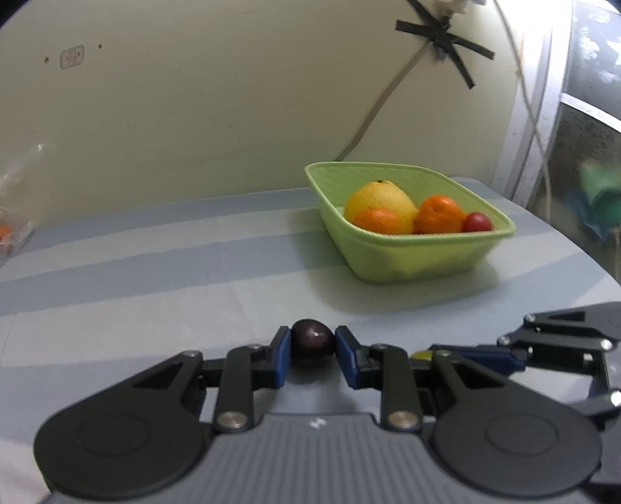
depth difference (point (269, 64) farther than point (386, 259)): 7.8 cm.
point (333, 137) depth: 36.8 cm.
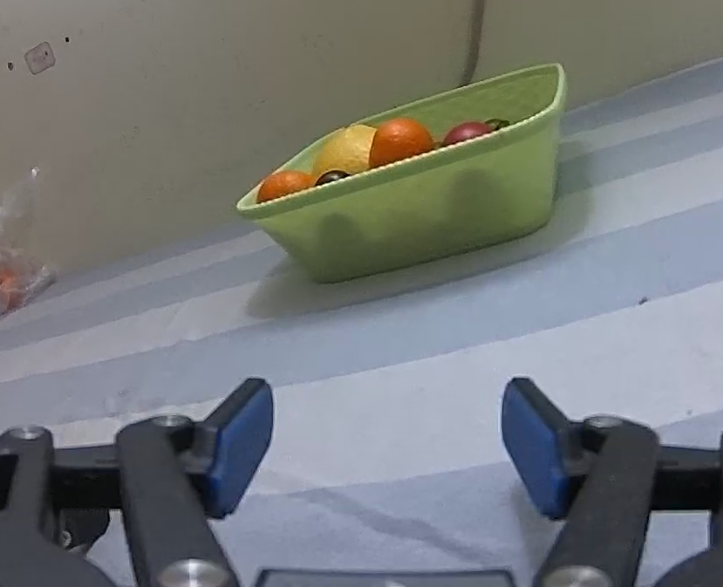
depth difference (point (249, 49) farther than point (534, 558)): 36.5 cm.
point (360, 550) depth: 16.5 cm.
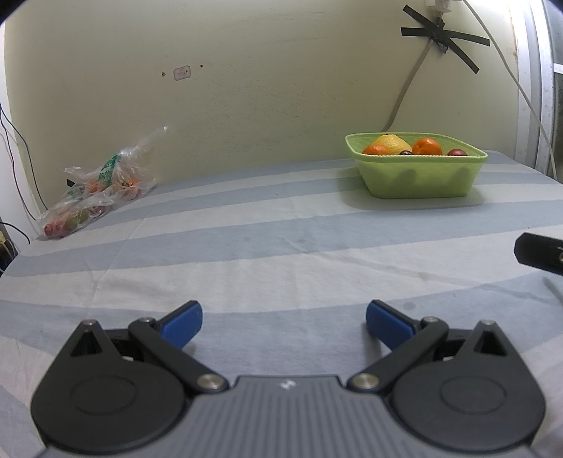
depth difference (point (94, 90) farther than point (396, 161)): 12.6 cm.
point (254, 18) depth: 32.8 cm.
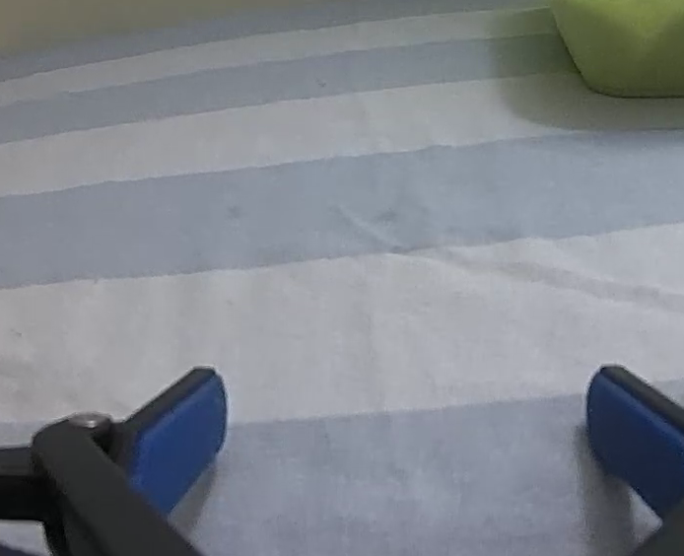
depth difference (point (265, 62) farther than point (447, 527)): 22.9 cm.
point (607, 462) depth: 13.7 cm.
